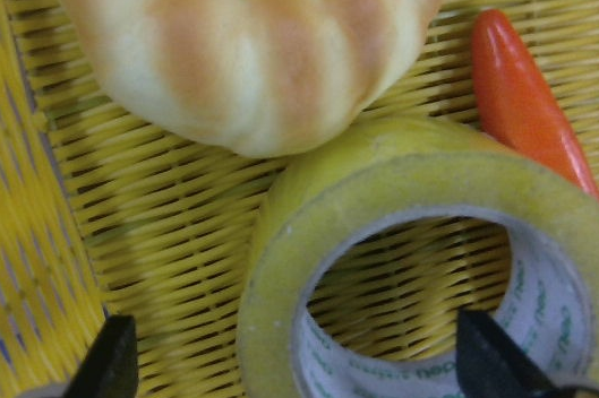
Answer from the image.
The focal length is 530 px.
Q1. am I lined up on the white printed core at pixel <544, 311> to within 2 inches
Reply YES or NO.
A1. NO

